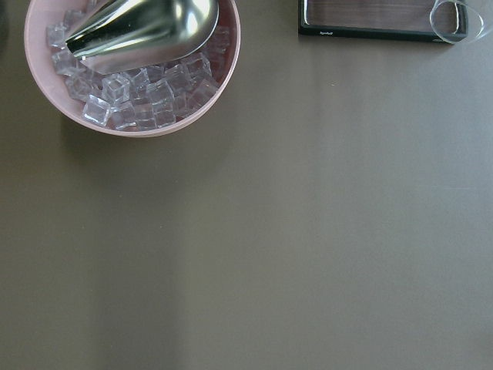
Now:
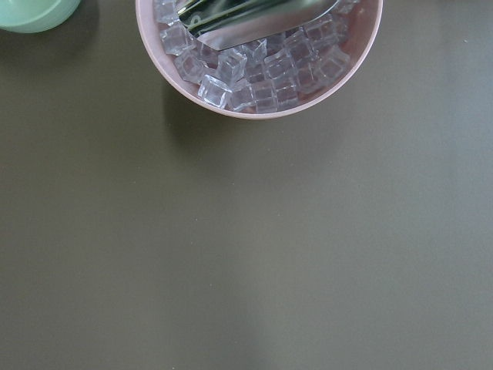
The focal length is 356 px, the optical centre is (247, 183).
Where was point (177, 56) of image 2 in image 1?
[69, 77]
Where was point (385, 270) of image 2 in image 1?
[255, 281]
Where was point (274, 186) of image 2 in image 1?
[159, 200]
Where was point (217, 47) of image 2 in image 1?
[102, 71]
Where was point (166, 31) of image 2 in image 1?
[58, 54]
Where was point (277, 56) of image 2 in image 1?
[158, 84]
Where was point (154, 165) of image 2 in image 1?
[46, 175]
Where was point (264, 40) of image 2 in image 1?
[146, 69]
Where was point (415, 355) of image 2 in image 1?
[278, 361]
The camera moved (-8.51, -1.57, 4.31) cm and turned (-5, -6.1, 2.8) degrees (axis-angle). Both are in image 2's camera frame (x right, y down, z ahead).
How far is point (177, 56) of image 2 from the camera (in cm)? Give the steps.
In image 1: (69, 77)
Lens distortion: small
Without the rotation = (69, 77) rotated by (5, 6.1, -2.8) degrees = (104, 56)
Parallax in x = 104 − 177 = -73 px
Pixels from centre = 104 − 247 = -143 px
Depth = (focal length × move right − pixels from centre × move ahead) ÷ parallax = (356 × (-8.51) − (-143) × 4.31) ÷ (-73) = (-3029.56 − (-616.33)) ÷ (-73) = -2413.23 ÷ (-73) = 33.1 cm
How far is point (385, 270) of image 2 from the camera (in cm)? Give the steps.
In image 1: (255, 281)
Lens distortion: small
Without the rotation = (255, 281) rotated by (5, 6.1, -2.8) degrees = (297, 248)
Parallax in x = 297 − 385 = -88 px
Pixels from centre = 297 − 247 = 50 px
Depth = (focal length × move right − pixels from centre × move ahead) ÷ parallax = (356 × (-8.51) − 50 × 4.31) ÷ (-88) = (-3029.56 − 215.5) ÷ (-88) = -3245.06 ÷ (-88) = 36.9 cm
